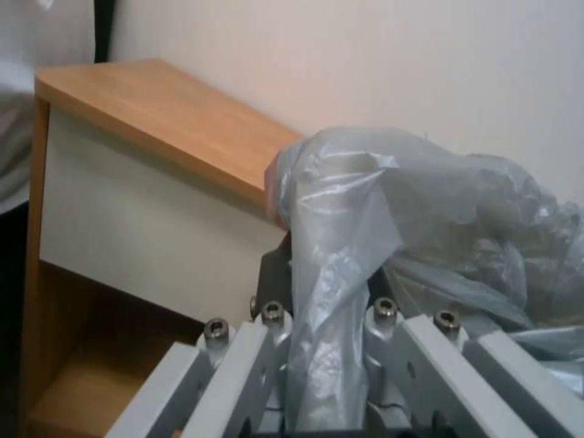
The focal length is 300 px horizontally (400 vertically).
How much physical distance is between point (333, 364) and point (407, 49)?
2.093 ft

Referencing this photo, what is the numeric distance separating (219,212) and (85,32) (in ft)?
1.162

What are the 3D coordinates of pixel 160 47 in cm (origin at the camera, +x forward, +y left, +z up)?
(58.2, 26.0, 25.9)

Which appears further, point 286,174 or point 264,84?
point 264,84

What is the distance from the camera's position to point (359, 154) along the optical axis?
13.1 centimetres

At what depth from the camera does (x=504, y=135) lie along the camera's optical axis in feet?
2.241

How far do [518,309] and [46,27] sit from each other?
1.706 ft

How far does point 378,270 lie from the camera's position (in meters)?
0.117

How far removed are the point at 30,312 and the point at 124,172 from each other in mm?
198

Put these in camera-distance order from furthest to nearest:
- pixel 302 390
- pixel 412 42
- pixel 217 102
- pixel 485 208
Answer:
pixel 412 42 > pixel 217 102 > pixel 485 208 > pixel 302 390

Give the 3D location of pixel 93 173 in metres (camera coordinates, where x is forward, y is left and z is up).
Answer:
(0.322, 0.217, 0.040)

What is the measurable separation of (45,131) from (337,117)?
50.1 cm

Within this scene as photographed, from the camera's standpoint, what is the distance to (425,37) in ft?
1.989

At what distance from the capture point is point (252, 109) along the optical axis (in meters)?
0.621

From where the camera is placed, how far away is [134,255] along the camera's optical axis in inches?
13.98

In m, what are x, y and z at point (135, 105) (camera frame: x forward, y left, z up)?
(0.339, 0.180, 0.101)

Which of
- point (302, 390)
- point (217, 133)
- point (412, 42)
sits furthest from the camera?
point (412, 42)

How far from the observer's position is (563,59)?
63.1 centimetres

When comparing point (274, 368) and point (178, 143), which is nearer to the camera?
point (274, 368)

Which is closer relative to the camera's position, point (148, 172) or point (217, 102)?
point (148, 172)

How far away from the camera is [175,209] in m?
0.339

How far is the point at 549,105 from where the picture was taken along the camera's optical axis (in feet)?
2.174

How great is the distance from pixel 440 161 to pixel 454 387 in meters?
0.084
